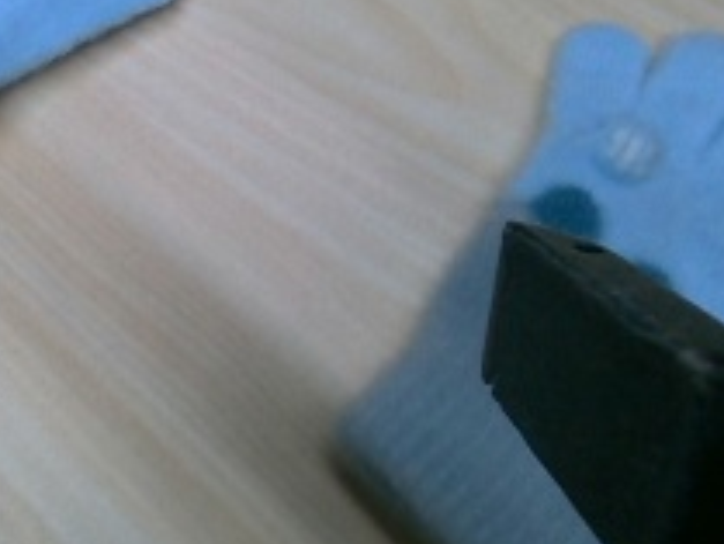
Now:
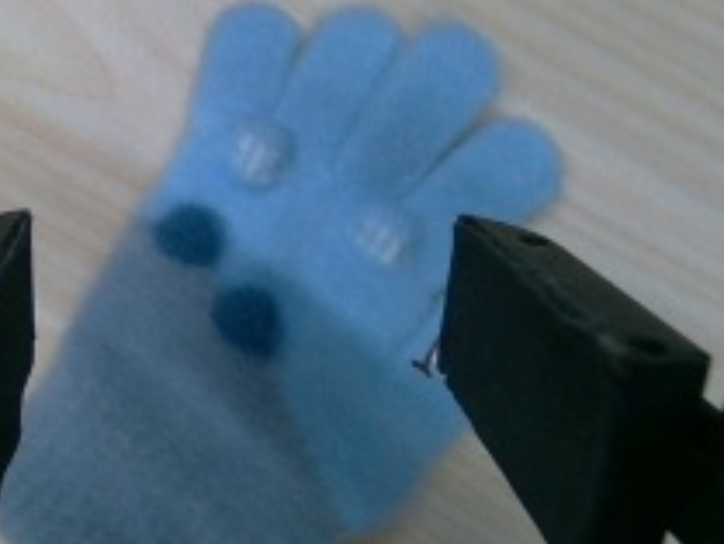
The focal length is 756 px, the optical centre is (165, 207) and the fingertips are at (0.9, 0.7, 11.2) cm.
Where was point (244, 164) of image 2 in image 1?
[618, 155]
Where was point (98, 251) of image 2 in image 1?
[450, 232]
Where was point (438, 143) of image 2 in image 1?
out of view
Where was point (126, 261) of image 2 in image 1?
[480, 242]
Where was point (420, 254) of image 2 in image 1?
out of view
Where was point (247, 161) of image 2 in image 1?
[622, 152]
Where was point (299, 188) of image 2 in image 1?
[671, 183]
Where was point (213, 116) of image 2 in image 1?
[575, 114]
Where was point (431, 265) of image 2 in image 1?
out of view
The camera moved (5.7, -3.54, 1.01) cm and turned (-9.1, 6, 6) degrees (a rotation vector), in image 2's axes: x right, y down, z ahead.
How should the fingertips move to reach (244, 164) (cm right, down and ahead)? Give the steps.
In image 1: (618, 155)
Lens distortion: small
With the camera's turn undone = (618, 155) rotated by (9.1, -6, -6) degrees = (513, -4)
Parallax in x = 513 - 244 = 269 px
Pixels from centre = 513 - 165 = 348 px
Depth = (focal length × move right - pixels from centre × move ahead) / parallax = (756 × 5.7 - 348 × 1.01) / 269 = (4309.2 - 351.48) / 269 = 3957.72 / 269 = 14.7 cm
Right of the camera = (x - centre x) × depth / focal length = (244 - 165) × 14.7 / 756 = 1.5 cm
Down from the camera = (y - centre y) × depth / focal length = (164 - 207) × 14.7 / 756 = -0.8 cm
Offset = (right, down, depth) - fingertips = (1.5, -0.8, 14.7) - (0.9, 0.7, 11.2) = (0.6, -1.5, 3.5) cm
Would closing now pinch that exact spot? no
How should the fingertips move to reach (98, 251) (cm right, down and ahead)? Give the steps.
In image 1: (450, 232)
Lens distortion: small
With the camera's turn undone = (450, 232) rotated by (9.1, -6, -6) degrees = (360, 87)
Parallax in x = 360 - 98 = 262 px
Pixels from centre = 360 - 165 = 195 px
Depth = (focal length × move right - pixels from centre × move ahead) / parallax = (756 × 5.7 - 195 × 1.01) / 262 = (4309.2 - 196.95) / 262 = 4112.25 / 262 = 15.7 cm
Right of the camera = (x - centre x) × depth / focal length = (98 - 165) × 15.7 / 756 = -1.4 cm
Down from the camera = (y - centre y) × depth / focal length = (251 - 207) × 15.7 / 756 = 0.9 cm
Offset = (right, down, depth) - fingertips = (-1.4, 0.9, 15.7) - (0.9, 0.7, 11.2) = (-2.3, 0.2, 4.5) cm
Would closing now pinch that exact spot? no
